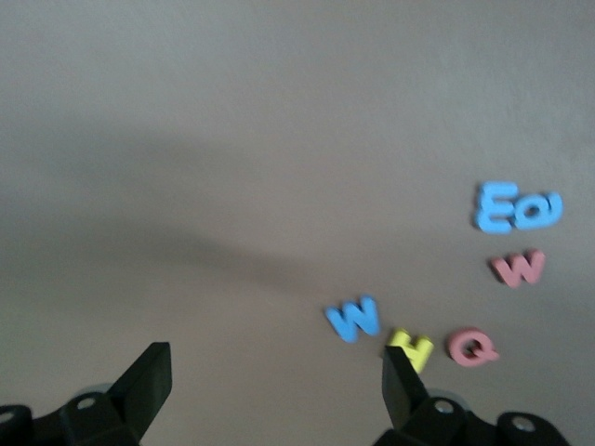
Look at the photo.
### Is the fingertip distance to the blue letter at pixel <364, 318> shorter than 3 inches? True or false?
False.

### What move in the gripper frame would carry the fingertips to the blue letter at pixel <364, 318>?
Right 2.4 inches / down 0.9 inches / forward 4.9 inches.

